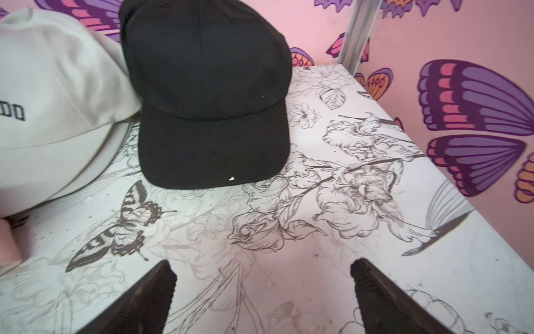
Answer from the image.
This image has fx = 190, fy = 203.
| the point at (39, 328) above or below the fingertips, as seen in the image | Below |
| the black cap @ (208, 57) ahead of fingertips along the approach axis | 13.5 cm |
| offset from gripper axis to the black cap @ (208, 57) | Left: 5.2 cm and up: 9.3 cm |
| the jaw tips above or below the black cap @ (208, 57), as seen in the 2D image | Below |
